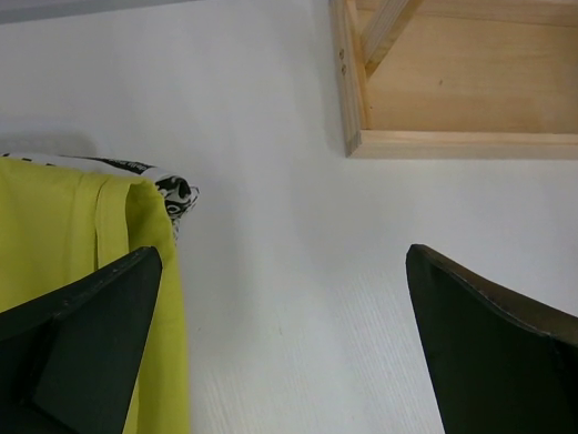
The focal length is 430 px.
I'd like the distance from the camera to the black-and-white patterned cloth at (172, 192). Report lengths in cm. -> It's roughly 29.4 cm from the lens.
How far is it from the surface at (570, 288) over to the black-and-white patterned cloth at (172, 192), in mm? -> Close to 526 mm.
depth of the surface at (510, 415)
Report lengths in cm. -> It's about 8.3 cm away.
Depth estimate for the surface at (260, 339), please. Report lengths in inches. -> Approximately 18.3 in.
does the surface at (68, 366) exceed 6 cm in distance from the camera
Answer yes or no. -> Yes
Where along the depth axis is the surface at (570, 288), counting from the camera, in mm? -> Somewhere near 561 mm.
